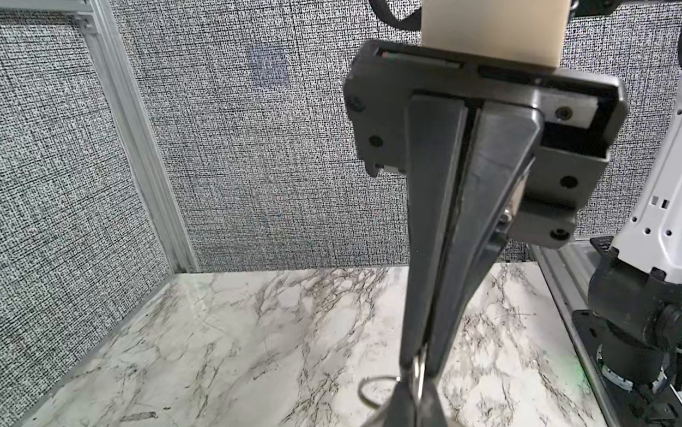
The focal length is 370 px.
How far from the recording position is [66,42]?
65.5 centimetres

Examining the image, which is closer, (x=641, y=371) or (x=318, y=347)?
(x=641, y=371)

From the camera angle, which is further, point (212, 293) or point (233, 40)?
point (212, 293)

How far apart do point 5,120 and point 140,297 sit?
1.110 feet

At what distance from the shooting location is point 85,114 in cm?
69.0

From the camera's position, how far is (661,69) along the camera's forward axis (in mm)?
508

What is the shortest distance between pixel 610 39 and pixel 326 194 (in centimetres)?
56.2

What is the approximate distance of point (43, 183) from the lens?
0.63 meters

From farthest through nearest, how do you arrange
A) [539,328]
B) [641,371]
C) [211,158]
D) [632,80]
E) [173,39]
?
1. [211,158]
2. [173,39]
3. [632,80]
4. [539,328]
5. [641,371]

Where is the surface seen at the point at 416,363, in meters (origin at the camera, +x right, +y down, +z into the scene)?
(0.020, 0.037, 0.095)

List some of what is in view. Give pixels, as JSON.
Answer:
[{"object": "small wire ring", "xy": [361, 392]}]

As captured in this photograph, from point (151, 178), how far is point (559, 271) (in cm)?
78.0

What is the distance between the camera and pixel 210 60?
68.4cm

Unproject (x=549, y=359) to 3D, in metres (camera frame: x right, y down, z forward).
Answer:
(0.272, 0.179, 0.442)

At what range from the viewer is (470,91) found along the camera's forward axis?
0.11 meters

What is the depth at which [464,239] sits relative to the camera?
100mm

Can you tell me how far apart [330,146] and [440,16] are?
0.58m

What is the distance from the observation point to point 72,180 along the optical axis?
67.1 centimetres
